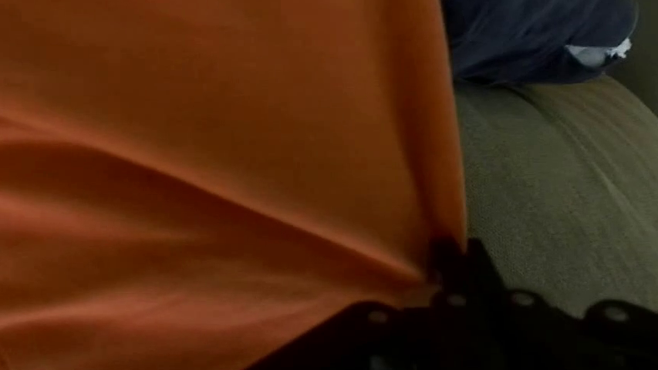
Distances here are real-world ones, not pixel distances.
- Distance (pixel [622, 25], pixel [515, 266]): 13 inches
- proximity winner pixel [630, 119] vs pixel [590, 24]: Pixel [590, 24]
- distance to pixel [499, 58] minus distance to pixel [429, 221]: 16 inches
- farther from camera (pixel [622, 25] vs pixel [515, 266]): Pixel [622, 25]
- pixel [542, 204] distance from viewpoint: 23 inches
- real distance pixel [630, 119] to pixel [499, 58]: 15 inches
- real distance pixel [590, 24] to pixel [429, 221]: 21 inches
